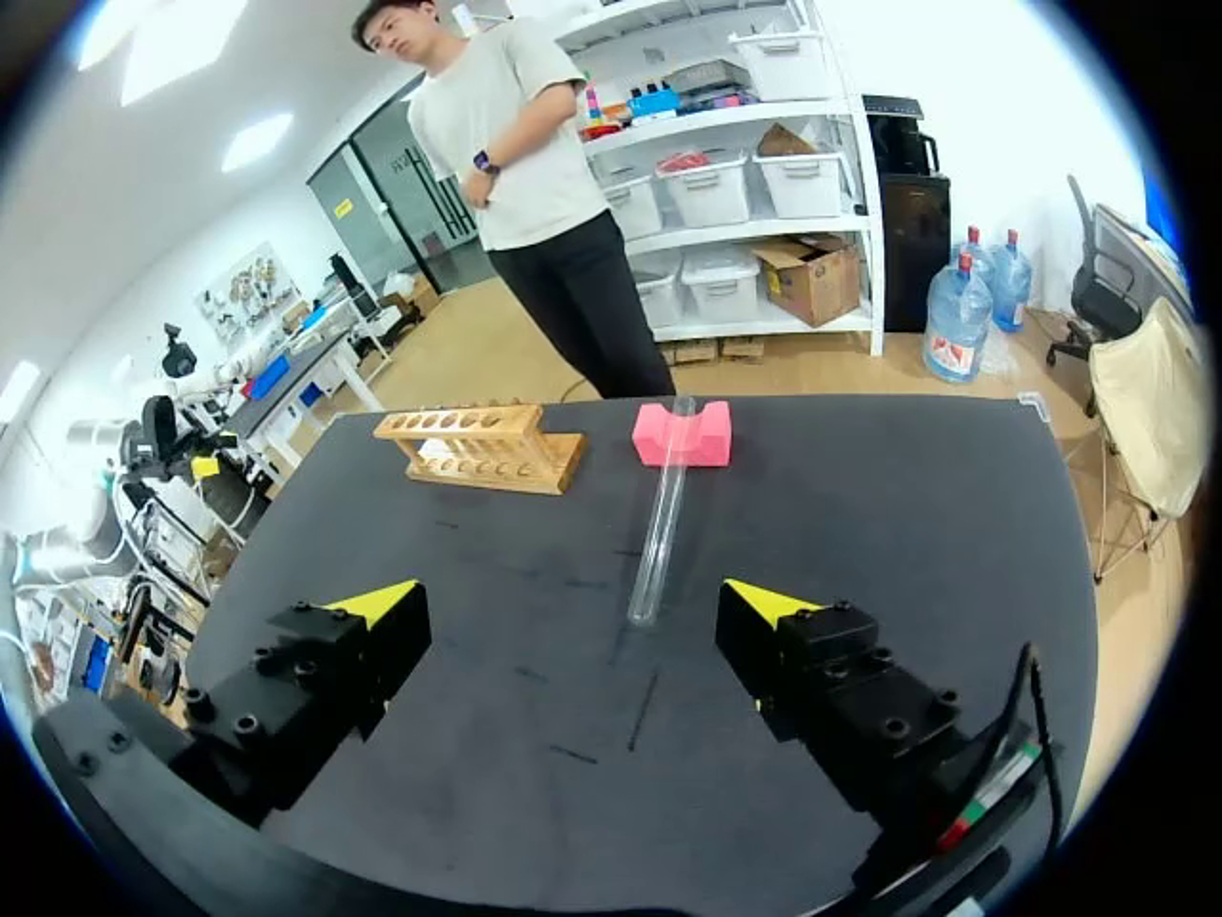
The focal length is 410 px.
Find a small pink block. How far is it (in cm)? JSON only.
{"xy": [701, 447], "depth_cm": 33.0}
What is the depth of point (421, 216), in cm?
348.3
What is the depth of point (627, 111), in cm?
110.5
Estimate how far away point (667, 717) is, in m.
0.212
